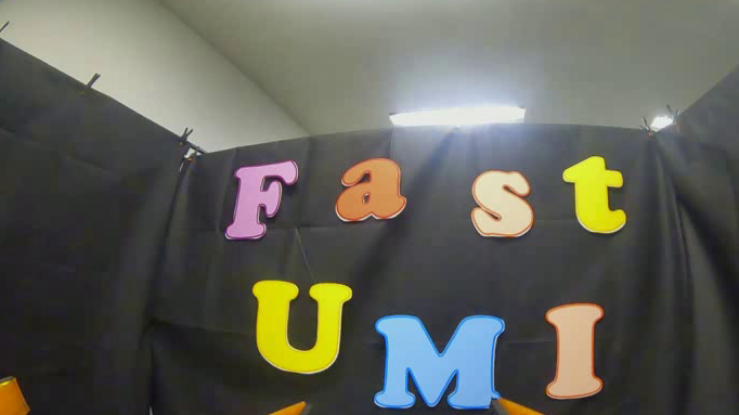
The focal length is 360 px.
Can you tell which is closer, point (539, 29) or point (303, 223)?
point (303, 223)

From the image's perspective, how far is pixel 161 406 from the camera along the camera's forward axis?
831 mm

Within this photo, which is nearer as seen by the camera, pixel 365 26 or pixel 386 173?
pixel 386 173

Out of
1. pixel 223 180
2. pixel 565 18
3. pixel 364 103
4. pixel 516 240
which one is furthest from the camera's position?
pixel 364 103

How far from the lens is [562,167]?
916 mm

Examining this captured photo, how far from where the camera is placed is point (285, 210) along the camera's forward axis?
111.1cm

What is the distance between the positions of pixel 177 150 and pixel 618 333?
5.572ft

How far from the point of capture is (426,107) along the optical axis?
8.988 feet

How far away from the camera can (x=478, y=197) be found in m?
0.948

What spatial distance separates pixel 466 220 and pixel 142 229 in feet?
3.637

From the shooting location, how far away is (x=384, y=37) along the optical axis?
2026mm

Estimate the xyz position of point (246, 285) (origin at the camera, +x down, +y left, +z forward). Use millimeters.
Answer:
(268, 396, 1027)

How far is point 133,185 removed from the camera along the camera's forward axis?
1.064 meters

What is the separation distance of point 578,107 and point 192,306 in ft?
9.497

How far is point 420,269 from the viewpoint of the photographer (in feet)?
2.953

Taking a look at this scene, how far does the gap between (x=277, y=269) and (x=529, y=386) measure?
2.653 feet

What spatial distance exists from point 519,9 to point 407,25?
0.690m

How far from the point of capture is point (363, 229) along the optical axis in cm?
100.2

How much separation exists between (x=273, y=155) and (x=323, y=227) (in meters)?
0.401

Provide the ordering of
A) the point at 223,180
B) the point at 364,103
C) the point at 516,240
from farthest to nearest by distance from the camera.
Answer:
the point at 364,103 > the point at 223,180 > the point at 516,240

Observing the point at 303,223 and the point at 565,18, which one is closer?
the point at 303,223

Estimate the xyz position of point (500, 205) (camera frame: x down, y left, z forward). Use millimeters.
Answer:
(-15, -362, 919)

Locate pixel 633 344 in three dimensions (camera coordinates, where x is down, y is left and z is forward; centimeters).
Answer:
(36.4, -66.8, 62.2)
